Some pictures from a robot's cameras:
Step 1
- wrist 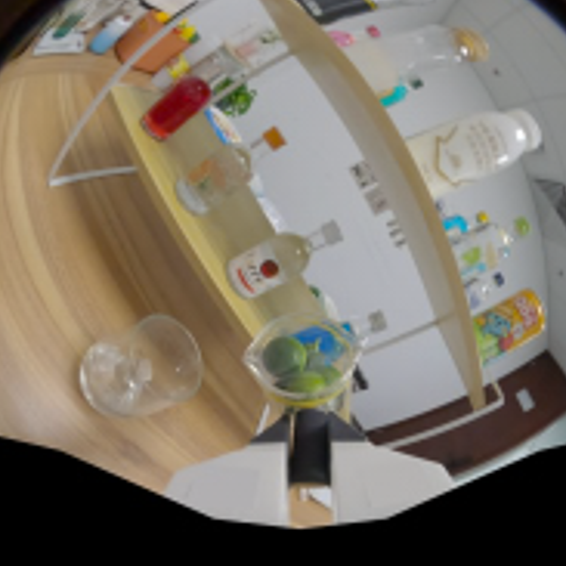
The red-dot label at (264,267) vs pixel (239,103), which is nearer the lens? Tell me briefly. Looks like the red-dot label at (264,267).
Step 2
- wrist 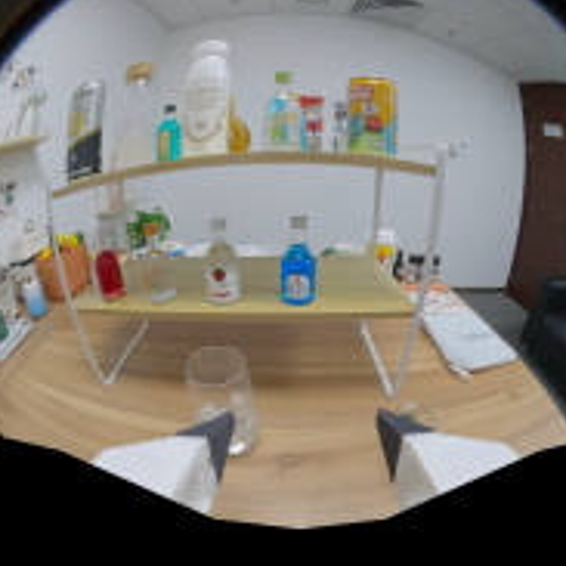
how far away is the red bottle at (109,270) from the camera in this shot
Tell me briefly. Estimated at 30.8 cm.
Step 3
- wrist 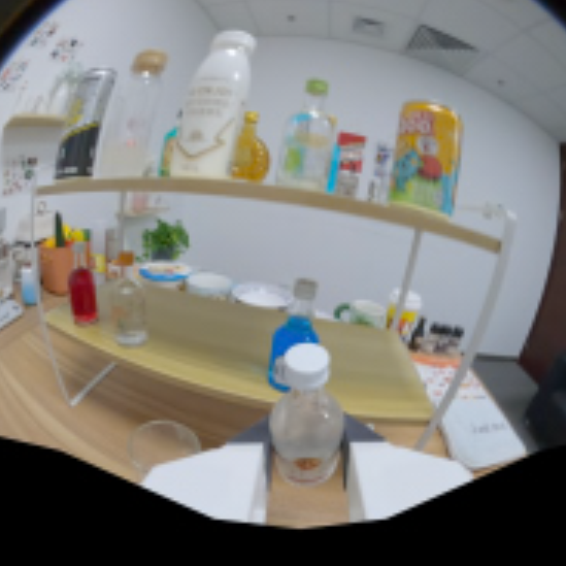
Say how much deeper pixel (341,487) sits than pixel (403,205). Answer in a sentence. The gap is 9.1 cm.
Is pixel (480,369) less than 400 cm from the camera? Yes
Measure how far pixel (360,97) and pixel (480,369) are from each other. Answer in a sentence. I get 254.1 cm.
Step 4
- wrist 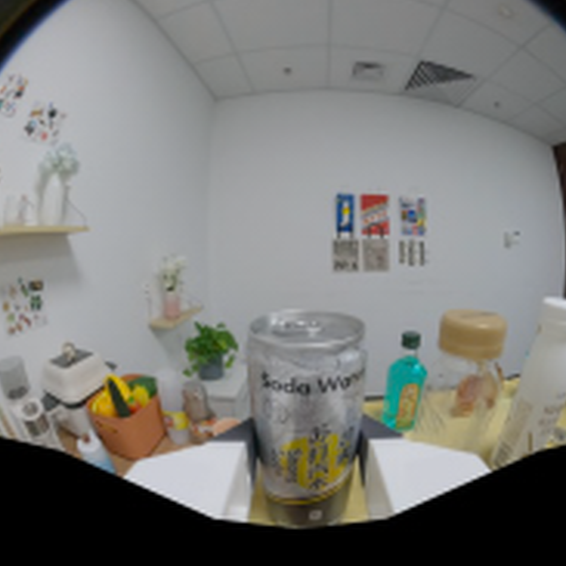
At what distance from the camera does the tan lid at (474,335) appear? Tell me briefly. Somewhere near 10.1 cm.
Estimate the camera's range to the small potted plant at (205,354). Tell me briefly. About 129.0 cm.
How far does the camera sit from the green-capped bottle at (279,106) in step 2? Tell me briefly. Estimated at 23.0 cm.
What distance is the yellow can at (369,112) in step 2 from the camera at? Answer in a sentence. I'd say 22.1 cm.
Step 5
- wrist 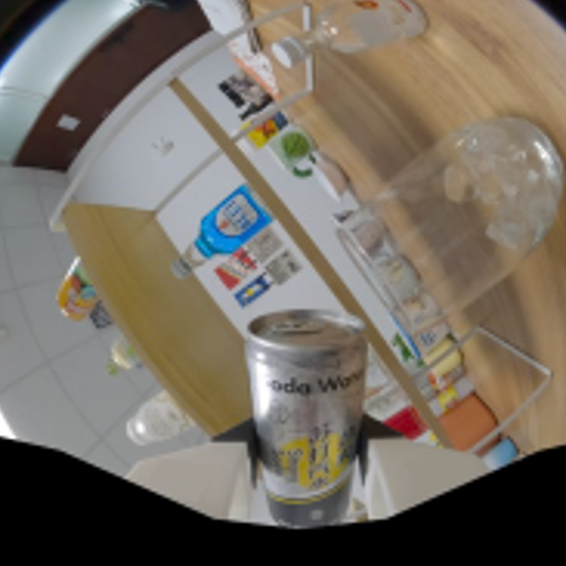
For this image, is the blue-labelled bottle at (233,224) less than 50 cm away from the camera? Yes
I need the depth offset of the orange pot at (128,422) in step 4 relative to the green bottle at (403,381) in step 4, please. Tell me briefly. 26.6 cm.
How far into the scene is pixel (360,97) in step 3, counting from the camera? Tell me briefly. Estimated at 162.5 cm.
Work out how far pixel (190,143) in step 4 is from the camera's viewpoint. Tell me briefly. Close to 154.9 cm.
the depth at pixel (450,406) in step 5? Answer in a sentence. The camera is 61.7 cm from pixel (450,406) in step 5.
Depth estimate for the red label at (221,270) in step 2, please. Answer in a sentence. The camera is 29.4 cm from the red label at (221,270) in step 2.
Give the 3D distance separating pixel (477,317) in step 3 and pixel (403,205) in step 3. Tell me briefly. Best guess: 246.8 cm.
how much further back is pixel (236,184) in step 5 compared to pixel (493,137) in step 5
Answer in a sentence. Pixel (236,184) in step 5 is 190.7 cm farther back.
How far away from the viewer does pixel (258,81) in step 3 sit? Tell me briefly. About 168.3 cm from the camera.
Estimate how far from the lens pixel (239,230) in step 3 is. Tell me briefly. Roughly 204.3 cm.
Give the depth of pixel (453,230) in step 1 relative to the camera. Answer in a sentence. I'd estimate 26.1 cm.
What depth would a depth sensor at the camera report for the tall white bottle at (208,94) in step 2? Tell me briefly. 21.7 cm.
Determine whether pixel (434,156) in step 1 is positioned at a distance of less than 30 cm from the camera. Yes
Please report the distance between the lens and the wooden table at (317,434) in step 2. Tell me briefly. 31.4 cm from the camera.
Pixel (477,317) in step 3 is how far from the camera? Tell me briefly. Somewhere near 196.4 cm.
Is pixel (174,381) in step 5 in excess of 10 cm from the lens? Yes
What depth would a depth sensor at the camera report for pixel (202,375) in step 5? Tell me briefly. Estimated at 26.1 cm.
